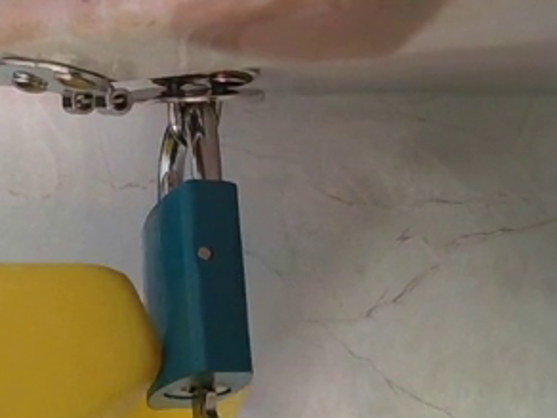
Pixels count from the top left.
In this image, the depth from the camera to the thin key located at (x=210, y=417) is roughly 91 millimetres.
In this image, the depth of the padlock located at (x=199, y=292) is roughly 88 millimetres.
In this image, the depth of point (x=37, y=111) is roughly 302 millimetres.
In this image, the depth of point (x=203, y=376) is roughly 87 millimetres.
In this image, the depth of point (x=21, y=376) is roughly 79 millimetres.
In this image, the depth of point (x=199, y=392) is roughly 91 millimetres.
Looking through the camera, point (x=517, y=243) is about 130 millimetres away.
